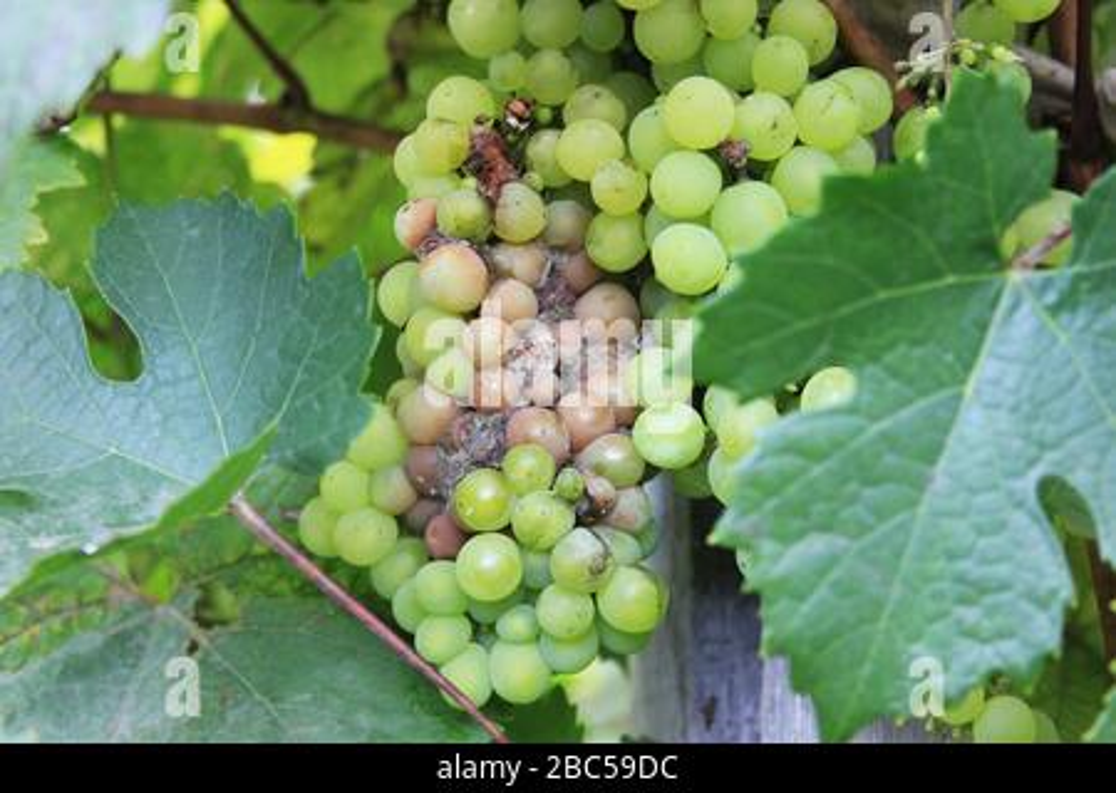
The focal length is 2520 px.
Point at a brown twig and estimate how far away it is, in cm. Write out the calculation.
Pixel: (246, 117)
Endpoints: (90, 100), (400, 137)
Size in pixels = sqrt((400 - 90)**2 + (137 - 100)**2) = 312 px
Real size ~ 8.1 cm
Depth = focal length * real size / size in pixels = 2520 * 8.1 / 312 = 65.4 cm
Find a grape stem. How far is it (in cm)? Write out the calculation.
Pixel: (355, 610)
Endpoints: (231, 501), (507, 742)
Size in pixels = sqrt((507 - 231)**2 + (742 - 501)**2) = 366 px
Real size ~ 6.9 cm
Depth = focal length * real size / size in pixels = 2520 * 6.9 / 366 = 47.5 cm
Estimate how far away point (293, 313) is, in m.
0.48
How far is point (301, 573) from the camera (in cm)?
52.4
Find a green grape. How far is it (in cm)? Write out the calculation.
Pixel: (685, 184)
Endpoints: (653, 197), (720, 169)
Size in pixels = sqrt((720 - 653)**2 + (197 - 169)**2) = 73 px
Real size ~ 1.4 cm
Depth = focal length * real size / size in pixels = 2520 * 1.4 / 73 = 48.3 cm
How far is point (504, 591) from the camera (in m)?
0.48
